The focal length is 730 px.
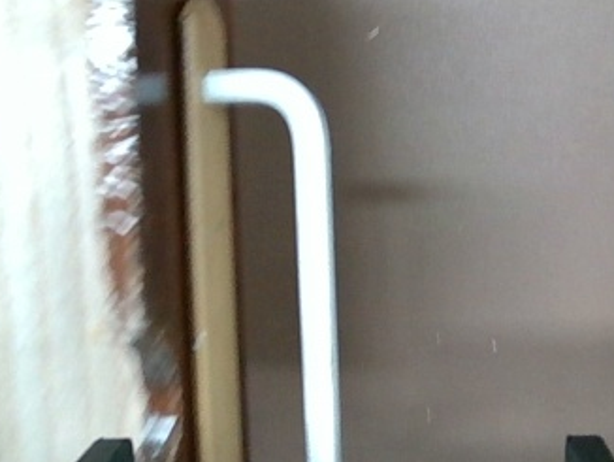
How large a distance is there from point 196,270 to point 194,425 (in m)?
0.038

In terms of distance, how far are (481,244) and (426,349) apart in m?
0.055

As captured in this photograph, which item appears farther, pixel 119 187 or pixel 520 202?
pixel 520 202

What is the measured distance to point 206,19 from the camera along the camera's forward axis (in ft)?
0.621

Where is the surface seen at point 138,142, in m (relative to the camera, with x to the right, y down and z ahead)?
(-0.037, -0.020, 0.167)

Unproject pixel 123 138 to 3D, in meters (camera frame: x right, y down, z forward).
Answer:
(-0.040, -0.021, 0.166)

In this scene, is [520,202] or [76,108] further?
[520,202]

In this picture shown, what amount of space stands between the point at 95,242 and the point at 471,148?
0.167 m

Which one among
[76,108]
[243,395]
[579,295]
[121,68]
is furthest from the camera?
[579,295]

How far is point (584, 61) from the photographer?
0.307 metres

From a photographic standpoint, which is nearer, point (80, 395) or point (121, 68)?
point (121, 68)

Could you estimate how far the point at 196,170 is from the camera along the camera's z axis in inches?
7.38

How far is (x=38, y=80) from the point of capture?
0.241m

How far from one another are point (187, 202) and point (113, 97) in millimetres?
33

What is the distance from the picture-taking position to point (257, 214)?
1.150 ft

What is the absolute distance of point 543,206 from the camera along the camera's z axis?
31.7 centimetres

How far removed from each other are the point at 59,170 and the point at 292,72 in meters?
0.133

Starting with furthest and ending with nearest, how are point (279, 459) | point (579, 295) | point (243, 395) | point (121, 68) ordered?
point (279, 459) → point (579, 295) → point (243, 395) → point (121, 68)

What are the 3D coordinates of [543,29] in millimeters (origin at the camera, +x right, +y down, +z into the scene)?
(105, -90, 310)

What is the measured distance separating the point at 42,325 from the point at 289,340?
0.428ft

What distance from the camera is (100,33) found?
165 mm

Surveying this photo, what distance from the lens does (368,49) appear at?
1.084 ft

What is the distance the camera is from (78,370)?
0.247 m
